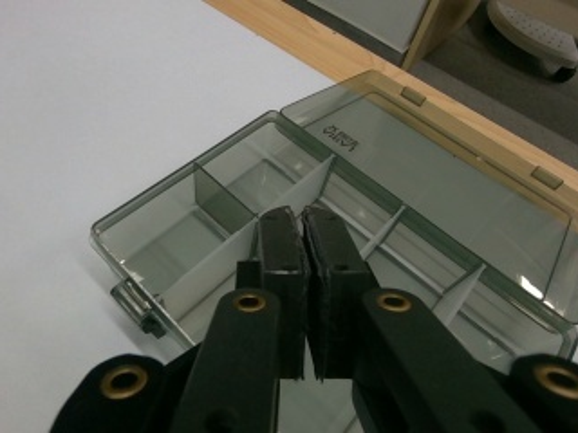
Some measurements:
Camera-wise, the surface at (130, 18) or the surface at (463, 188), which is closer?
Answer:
The surface at (463, 188).
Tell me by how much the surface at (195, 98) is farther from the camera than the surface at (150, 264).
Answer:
0.079 meters.
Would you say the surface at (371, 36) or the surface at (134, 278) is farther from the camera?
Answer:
The surface at (371, 36).
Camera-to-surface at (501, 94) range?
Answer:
1.452 meters.
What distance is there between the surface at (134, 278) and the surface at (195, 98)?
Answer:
0.171 meters.
